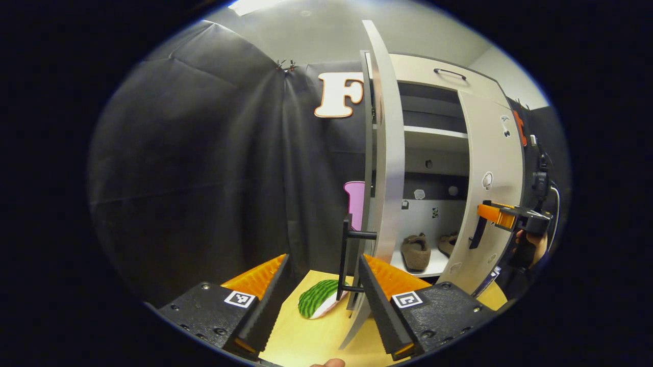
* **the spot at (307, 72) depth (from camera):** 68.4 cm.
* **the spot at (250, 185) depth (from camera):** 49.3 cm.
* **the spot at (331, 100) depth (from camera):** 67.6 cm.
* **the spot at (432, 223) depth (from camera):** 57.0 cm.
